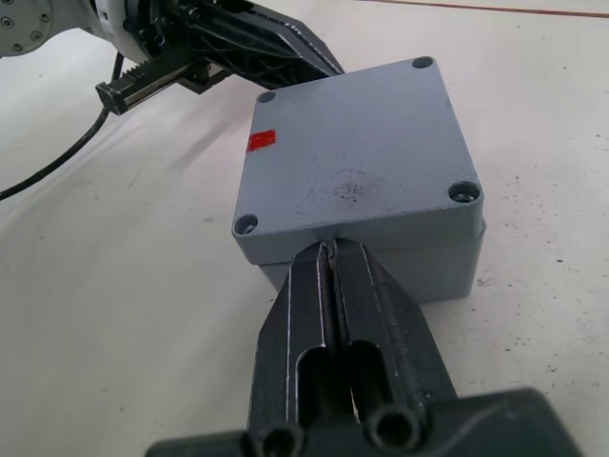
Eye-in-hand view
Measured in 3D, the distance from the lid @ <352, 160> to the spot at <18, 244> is 19 cm.
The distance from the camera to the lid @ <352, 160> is 11 cm.
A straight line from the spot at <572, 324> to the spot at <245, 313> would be 12 cm long.
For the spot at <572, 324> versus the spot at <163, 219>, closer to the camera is the spot at <572, 324>.
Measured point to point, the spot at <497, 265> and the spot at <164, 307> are 14 cm apart.
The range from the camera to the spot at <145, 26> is 17 cm.
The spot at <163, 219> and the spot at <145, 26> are 9 cm apart.
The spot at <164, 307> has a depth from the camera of 16 cm.
